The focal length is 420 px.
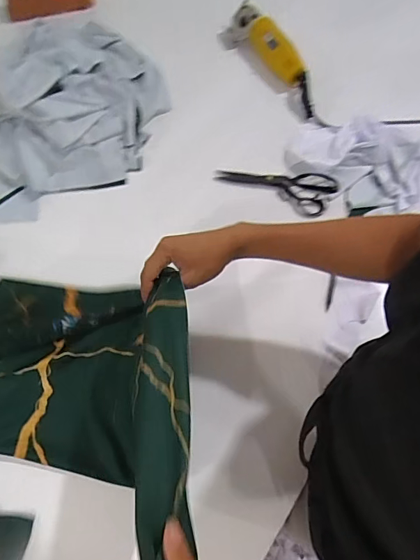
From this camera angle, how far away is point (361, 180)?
0.80 metres

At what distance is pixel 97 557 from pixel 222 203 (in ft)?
1.93

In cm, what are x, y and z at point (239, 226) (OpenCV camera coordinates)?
(3.8, -6.7, 53.4)

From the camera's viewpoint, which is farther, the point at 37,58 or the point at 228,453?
the point at 37,58

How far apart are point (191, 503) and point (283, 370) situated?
0.22 m

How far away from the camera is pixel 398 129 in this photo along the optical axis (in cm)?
81.8

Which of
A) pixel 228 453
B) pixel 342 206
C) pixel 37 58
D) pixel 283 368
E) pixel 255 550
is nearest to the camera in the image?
pixel 255 550

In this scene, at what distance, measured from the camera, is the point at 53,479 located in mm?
550

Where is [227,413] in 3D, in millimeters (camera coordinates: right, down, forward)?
(26, 194, 603)

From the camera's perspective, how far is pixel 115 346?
573 millimetres

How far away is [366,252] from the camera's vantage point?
19.29 inches

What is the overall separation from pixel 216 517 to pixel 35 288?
442mm

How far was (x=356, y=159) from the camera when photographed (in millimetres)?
809

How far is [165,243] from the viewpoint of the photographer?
521 mm

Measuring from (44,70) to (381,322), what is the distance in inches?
30.72

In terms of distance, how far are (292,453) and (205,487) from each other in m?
0.13

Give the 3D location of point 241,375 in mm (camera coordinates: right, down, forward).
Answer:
(48, 145, 629)

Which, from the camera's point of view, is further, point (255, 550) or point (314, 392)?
point (314, 392)

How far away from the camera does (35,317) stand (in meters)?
0.65

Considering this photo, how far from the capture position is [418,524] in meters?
0.34

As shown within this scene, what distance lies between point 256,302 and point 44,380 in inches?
13.87

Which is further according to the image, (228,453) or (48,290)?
(48,290)

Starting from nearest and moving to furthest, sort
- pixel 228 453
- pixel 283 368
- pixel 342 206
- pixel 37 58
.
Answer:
pixel 228 453
pixel 283 368
pixel 342 206
pixel 37 58
